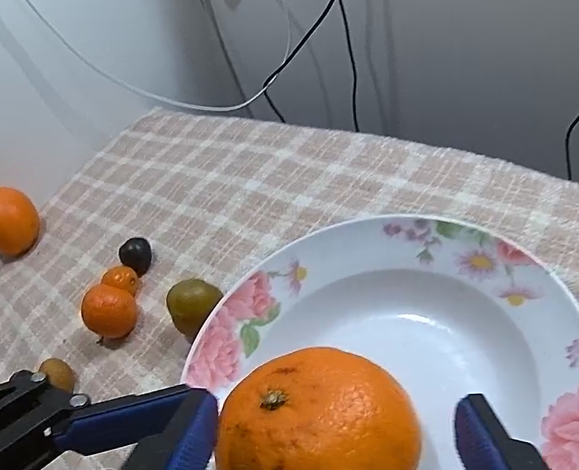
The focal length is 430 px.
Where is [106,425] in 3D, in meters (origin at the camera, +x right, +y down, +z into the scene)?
(-0.068, 0.066, 0.134)

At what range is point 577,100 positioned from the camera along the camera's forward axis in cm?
32.8

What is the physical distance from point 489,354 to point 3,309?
386 millimetres

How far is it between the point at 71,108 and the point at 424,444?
1.600ft

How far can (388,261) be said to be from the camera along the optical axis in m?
0.210

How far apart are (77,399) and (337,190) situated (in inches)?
8.38

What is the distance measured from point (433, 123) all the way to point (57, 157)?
0.438 meters

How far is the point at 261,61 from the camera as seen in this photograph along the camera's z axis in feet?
1.859

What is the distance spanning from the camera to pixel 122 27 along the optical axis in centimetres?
46.0

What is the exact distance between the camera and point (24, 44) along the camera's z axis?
37.1 centimetres

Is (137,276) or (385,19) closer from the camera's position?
(137,276)

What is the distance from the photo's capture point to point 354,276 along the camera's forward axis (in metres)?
0.213

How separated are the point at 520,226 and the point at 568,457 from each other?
0.479 ft

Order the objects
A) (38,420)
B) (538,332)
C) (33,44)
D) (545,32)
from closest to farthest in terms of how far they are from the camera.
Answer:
(38,420) < (538,332) < (545,32) < (33,44)

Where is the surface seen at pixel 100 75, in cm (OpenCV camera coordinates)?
(-23.1, -19.7, 46.0)

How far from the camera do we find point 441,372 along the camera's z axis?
176mm

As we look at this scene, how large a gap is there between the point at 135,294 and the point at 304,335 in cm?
14.1

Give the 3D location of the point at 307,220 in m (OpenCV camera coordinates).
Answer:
(0.012, -0.010, 0.282)

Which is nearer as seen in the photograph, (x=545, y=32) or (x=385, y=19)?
(x=545, y=32)

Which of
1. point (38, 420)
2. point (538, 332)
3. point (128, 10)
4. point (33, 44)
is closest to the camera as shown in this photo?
point (38, 420)

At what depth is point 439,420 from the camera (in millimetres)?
161

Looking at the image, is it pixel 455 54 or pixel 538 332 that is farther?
pixel 455 54

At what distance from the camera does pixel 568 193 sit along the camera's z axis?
0.233m
